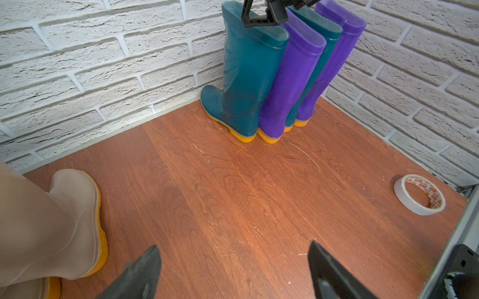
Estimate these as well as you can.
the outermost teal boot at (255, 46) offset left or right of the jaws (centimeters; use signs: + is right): 3.5
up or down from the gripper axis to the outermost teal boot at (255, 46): up
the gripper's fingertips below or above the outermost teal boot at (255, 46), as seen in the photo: below
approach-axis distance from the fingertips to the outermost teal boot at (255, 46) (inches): 11.4
